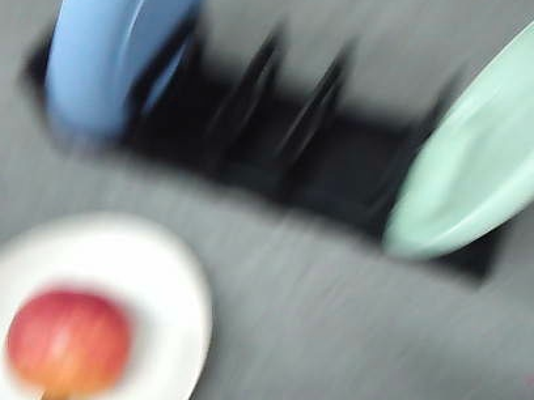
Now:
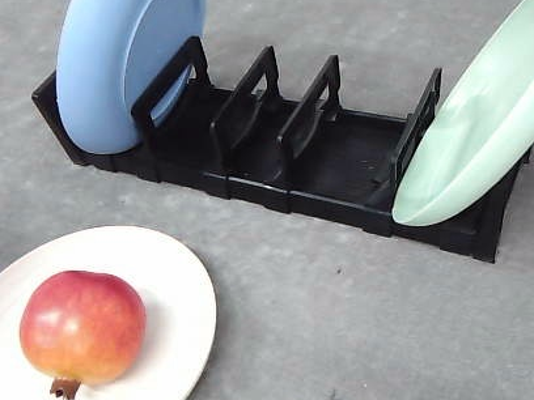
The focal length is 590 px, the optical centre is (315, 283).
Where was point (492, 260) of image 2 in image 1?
[483, 284]
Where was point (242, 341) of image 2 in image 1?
[230, 357]
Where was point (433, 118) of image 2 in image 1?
[437, 128]
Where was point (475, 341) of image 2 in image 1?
[461, 372]
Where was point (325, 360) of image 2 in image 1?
[312, 382]
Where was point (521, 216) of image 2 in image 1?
[514, 239]
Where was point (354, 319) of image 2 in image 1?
[342, 340]
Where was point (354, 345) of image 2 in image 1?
[341, 368]
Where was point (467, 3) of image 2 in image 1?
out of view
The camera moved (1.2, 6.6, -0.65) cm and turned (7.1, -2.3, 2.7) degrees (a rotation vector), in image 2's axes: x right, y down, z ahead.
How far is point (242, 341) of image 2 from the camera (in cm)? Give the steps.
Same point in image 1: (230, 357)
Lens distortion: small
Corrected for the turn = (230, 357) rotated by (-7.1, 2.3, -2.7) degrees = (258, 436)
Shift in y = 436 − 341 = 95 px
Pixels from centre = 436 − 283 = 153 px
Depth = (focal length × move down − pixels from centre × move ahead) ÷ shift = (590 × 6.6 − 153 × (-0.65)) ÷ 95 = (3894 − (-99.45)) ÷ 95 = 3993.45 ÷ 95 = 42.0 cm
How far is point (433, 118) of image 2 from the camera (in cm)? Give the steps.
Same point in image 1: (437, 128)
Lens distortion: small
Corrected for the turn = (437, 128) rotated by (-7.1, 2.3, -2.7) degrees = (453, 197)
Shift in y = 197 − 118 = 79 px
Pixels from centre = 197 − 283 = -86 px
Depth = (focal length × move down − pixels from centre × move ahead) ÷ shift = (590 × 6.6 − (-86) × (-0.65)) ÷ 79 = (3894 − 55.9) ÷ 79 = 3838.1 ÷ 79 = 48.6 cm
